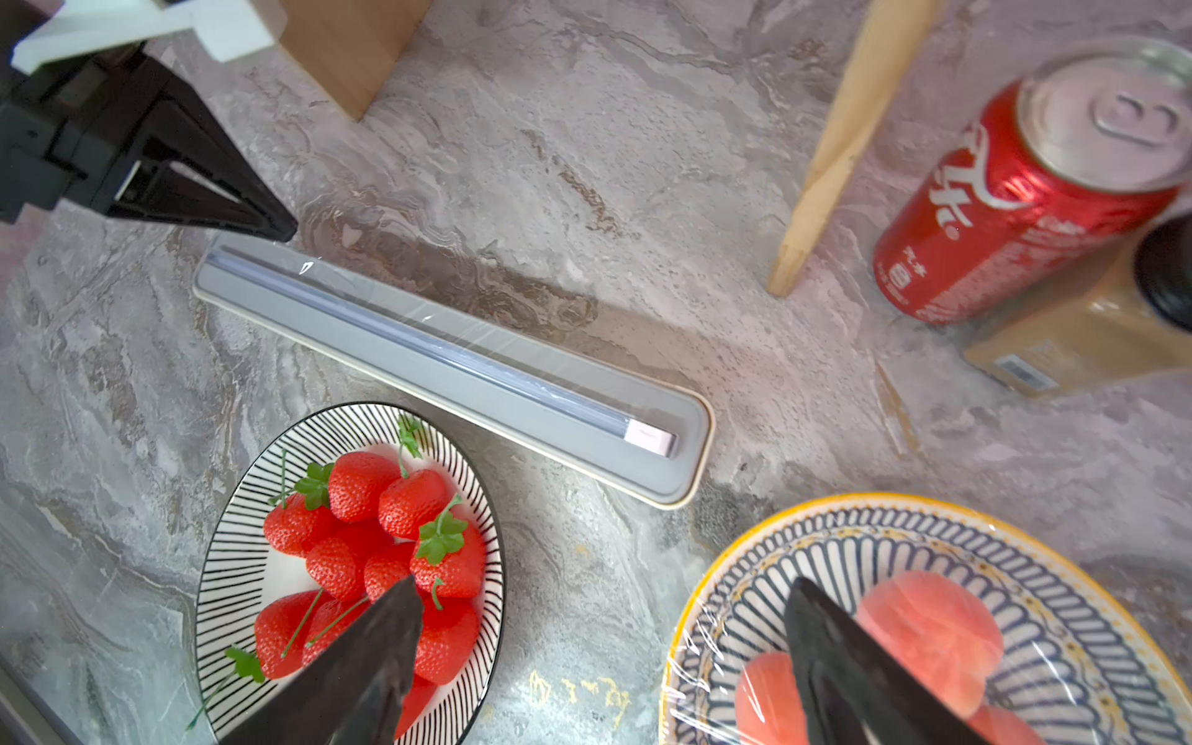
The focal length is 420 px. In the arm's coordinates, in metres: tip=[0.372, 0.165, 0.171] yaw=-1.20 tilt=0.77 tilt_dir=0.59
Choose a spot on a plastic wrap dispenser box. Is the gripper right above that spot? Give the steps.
Plastic wrap dispenser box: pixel (452, 368)
Where the gripper would land: (652, 538)
Gap right in the image ≈ -0.102 m
Gap up in the image ≈ 0.084 m
Image right, in the arm's axes = (cos(yaw), sin(yaw)) = (cos(-1.20), sin(-1.20)) = (0.362, -0.932)
Image up, in the arm's axes = (-sin(yaw), cos(yaw)) = (0.932, 0.362)
Move = gap right × image right + gap up × image up = -0.102 × (0.362, -0.932) + 0.084 × (0.932, 0.362) = (0.041, 0.125) m
Goal = tip + move = (0.372, 0.165) + (0.041, 0.125) = (0.413, 0.290) m
Distance to move = √(0.041² + 0.125²) = 0.132 m
Lined up (within 0.02 m)? 0.132 ≥ 0.02, so no
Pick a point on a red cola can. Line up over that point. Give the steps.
Red cola can: pixel (1032, 180)
Where the gripper would land: (652, 538)
Gap right in the image ≈ 0.140 m
Gap up in the image ≈ 0.120 m
Image right, in the arm's axes = (cos(yaw), sin(yaw)) = (cos(-1.20), sin(-1.20)) = (0.362, -0.932)
Image up, in the arm's axes = (-sin(yaw), cos(yaw)) = (0.932, 0.362)
Move = gap right × image right + gap up × image up = 0.140 × (0.362, -0.932) + 0.120 × (0.932, 0.362) = (0.163, -0.087) m
Goal = tip + move = (0.372, 0.165) + (0.163, -0.087) = (0.535, 0.078) m
Distance to move = √(0.163² + (-0.087)²) = 0.185 m
Lined up before moving (within 0.02 m)? 0.185 ≥ 0.02, so no
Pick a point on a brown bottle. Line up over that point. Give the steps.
Brown bottle: pixel (1084, 342)
Where the gripper would land: (652, 538)
Gap right in the image ≈ 0.180 m
Gap up in the image ≈ 0.080 m
Image right, in the arm's axes = (cos(yaw), sin(yaw)) = (cos(-1.20), sin(-1.20)) = (0.362, -0.932)
Image up, in the arm's axes = (-sin(yaw), cos(yaw)) = (0.932, 0.362)
Move = gap right × image right + gap up × image up = 0.180 × (0.362, -0.932) + 0.080 × (0.932, 0.362) = (0.140, -0.139) m
Goal = tip + move = (0.372, 0.165) + (0.140, -0.139) = (0.512, 0.026) m
Distance to move = √(0.140² + (-0.139)²) = 0.197 m
Lined up before moving (within 0.02 m)? 0.197 ≥ 0.02, so no
